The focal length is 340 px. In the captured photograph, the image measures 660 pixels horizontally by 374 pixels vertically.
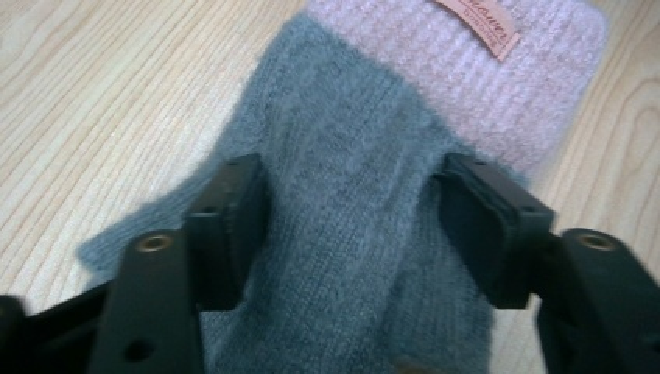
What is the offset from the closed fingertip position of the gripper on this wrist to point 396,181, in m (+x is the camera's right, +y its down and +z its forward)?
(0.014, 0.003, -0.011)

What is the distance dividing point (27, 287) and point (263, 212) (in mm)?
82

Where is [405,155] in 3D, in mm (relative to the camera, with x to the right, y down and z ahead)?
(22, -9, 99)

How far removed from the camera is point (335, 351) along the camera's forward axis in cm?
8.6

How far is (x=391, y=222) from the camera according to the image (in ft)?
0.31

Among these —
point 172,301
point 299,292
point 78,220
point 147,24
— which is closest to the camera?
point 172,301

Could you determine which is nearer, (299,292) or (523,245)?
(523,245)

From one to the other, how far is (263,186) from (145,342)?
0.06 metres

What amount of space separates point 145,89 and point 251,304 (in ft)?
0.30

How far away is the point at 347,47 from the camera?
105 millimetres

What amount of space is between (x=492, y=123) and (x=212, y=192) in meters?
0.08

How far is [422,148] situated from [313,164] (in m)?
0.03

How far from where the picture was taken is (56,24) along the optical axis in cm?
13.8

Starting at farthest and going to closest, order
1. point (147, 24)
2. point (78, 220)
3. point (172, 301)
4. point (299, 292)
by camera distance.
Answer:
point (147, 24) → point (78, 220) → point (299, 292) → point (172, 301)

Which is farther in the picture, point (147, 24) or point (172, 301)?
point (147, 24)

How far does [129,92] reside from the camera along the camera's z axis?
129mm

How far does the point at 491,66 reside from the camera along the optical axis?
10.2 centimetres

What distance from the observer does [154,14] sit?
0.14 m

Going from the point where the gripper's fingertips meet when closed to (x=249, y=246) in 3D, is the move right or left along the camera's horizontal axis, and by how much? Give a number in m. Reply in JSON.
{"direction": "left", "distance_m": 0.024}

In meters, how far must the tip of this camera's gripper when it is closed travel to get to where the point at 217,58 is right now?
0.07

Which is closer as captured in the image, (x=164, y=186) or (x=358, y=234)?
(x=358, y=234)

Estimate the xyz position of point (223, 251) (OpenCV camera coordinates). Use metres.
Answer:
(-0.022, 0.013, 0.069)

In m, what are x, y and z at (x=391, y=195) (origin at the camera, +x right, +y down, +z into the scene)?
(0.017, 0.002, 0.096)

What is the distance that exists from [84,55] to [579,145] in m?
0.19

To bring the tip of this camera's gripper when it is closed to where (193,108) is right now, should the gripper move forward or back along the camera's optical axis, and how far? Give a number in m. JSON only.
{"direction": "forward", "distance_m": 0.019}

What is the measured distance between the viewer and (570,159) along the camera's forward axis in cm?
12.2

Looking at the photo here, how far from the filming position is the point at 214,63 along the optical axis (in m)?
0.13
